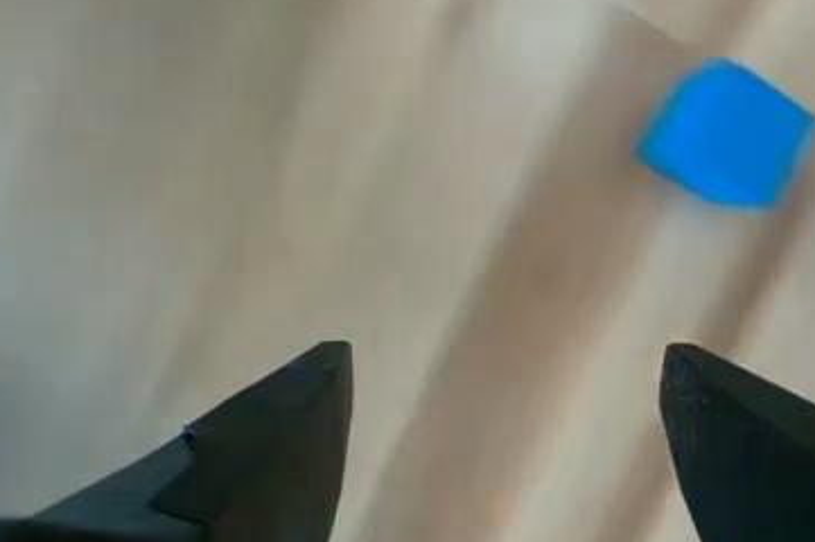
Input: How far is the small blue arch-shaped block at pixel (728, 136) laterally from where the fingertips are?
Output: 6.3 centimetres right
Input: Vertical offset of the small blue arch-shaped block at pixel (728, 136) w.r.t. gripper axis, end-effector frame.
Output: 1.8 centimetres up
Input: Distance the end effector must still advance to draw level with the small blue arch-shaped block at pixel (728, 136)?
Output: around 9.9 centimetres
